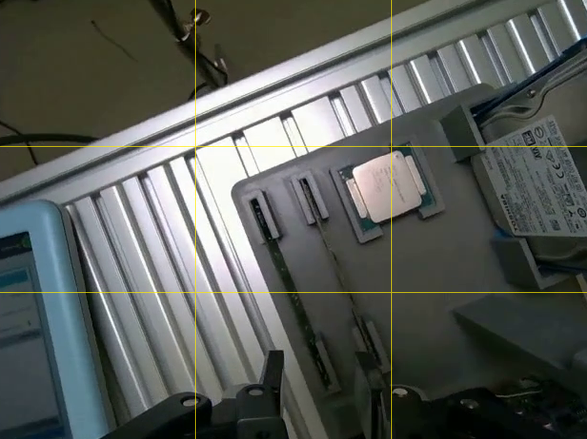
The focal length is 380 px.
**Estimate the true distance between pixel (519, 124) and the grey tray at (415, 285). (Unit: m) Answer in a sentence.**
My estimate is 0.124 m.

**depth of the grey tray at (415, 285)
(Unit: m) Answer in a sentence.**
Its depth is about 0.269 m.

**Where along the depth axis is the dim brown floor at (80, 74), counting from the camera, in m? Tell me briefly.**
1.136 m.

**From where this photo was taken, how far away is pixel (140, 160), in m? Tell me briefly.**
Approximately 0.281 m.

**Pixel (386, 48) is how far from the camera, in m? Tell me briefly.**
Close to 0.288 m.

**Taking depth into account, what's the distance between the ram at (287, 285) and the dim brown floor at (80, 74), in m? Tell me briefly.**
Estimated: 1.195 m.

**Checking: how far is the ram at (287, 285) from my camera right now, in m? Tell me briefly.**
Depth: 0.262 m.

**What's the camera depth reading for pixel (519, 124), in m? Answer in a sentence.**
The camera is 0.200 m from pixel (519, 124).

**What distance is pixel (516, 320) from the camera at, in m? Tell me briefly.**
Approximately 0.210 m.

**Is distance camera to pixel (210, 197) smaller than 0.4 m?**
Yes.

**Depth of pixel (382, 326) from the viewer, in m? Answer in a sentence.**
Pixel (382, 326) sits about 0.269 m away.

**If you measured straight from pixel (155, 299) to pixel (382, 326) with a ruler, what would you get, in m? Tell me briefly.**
~0.167 m

